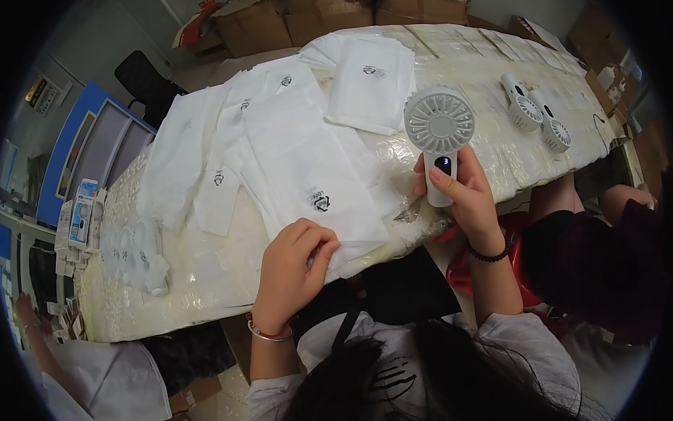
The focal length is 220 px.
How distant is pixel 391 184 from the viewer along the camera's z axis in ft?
0.88

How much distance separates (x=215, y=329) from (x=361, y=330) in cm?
64.9

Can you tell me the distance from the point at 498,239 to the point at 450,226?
0.07 meters

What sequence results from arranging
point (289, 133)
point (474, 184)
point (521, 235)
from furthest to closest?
point (521, 235), point (289, 133), point (474, 184)

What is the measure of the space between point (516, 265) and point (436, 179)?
567mm

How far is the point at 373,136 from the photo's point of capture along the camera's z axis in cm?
29.0

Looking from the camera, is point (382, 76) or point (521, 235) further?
point (521, 235)

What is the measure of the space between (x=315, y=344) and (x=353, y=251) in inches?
10.44

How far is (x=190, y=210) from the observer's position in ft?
1.03

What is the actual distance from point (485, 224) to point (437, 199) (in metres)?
0.07

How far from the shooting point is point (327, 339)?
39.6cm

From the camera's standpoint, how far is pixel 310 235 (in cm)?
24.1

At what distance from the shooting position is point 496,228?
0.20 metres

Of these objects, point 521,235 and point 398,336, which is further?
point 521,235

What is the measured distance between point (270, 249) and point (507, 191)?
1.094 ft

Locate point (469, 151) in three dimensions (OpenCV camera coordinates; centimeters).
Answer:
(14.1, -6.5, 20.1)

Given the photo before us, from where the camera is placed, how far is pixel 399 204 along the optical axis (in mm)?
262

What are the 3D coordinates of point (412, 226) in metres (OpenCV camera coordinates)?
(0.092, 0.019, 0.258)

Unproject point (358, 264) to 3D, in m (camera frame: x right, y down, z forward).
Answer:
(0.027, 0.066, 0.269)

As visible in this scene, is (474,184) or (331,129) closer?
(474,184)

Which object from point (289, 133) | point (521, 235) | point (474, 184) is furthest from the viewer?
point (521, 235)

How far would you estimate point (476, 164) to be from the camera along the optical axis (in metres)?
0.20

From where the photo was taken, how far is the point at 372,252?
0.27 m
